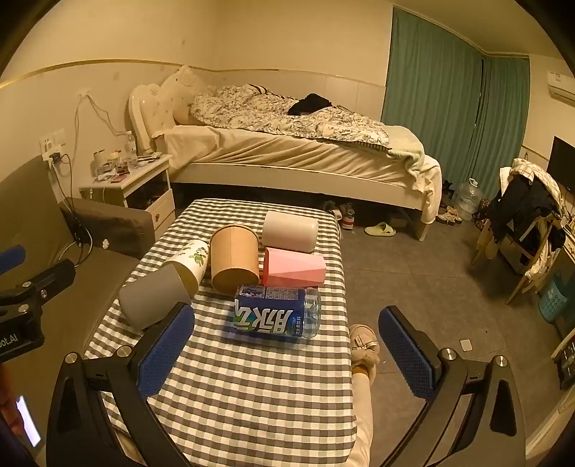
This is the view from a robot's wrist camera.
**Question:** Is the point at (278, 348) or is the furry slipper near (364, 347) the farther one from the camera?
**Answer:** the furry slipper near (364, 347)

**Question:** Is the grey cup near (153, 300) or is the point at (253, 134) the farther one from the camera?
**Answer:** the point at (253, 134)

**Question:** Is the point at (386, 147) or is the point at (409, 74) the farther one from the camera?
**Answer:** the point at (409, 74)

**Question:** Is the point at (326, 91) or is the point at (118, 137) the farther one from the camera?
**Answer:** the point at (326, 91)

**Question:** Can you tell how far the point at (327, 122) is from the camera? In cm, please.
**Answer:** 125.5 cm

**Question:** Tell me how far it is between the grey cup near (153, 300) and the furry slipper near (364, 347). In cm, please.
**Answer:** 60.1 cm

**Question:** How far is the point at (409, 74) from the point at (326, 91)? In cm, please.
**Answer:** 115.9 cm

